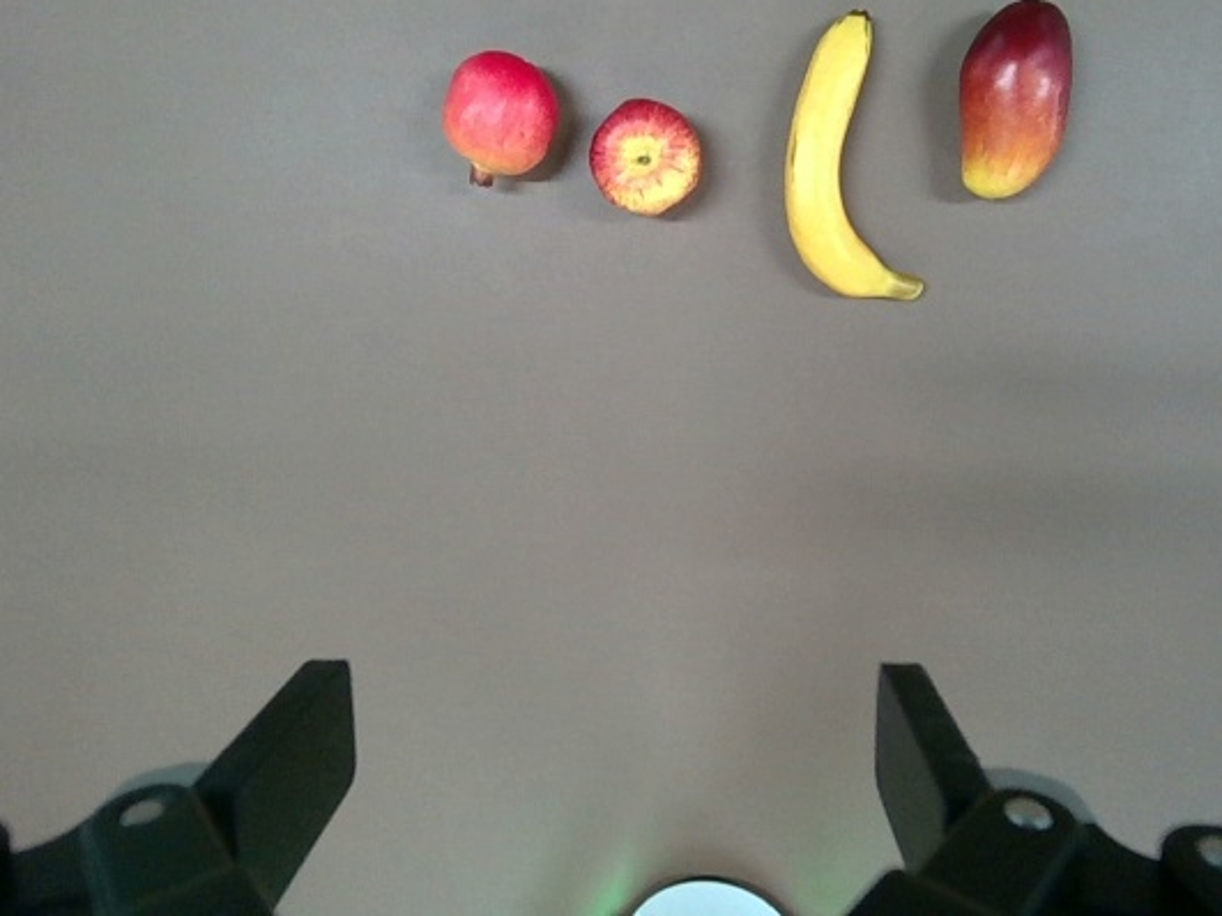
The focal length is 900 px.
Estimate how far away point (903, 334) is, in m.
0.63
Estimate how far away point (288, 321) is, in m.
0.68
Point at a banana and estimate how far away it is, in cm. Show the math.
Pixel: (829, 157)
Opposite edges: (815, 47), (863, 298)
Size in the image = √((863 − 815)² + (298 − 47)²) = 256 px
Physical size ≈ 16.7 cm
Distance from the camera = focal length × physical size ÷ size in the image = 900 × 16.7 ÷ 256 = 58.7 cm
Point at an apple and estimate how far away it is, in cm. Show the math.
Pixel: (645, 157)
Opposite edges: (608, 119), (686, 197)
Size in the image = √((686 − 608)² + (197 − 119)²) = 110 px
Physical size ≈ 7.0 cm
Distance from the camera = focal length × physical size ÷ size in the image = 900 × 7.0 ÷ 110 = 57.3 cm
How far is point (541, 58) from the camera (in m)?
0.63
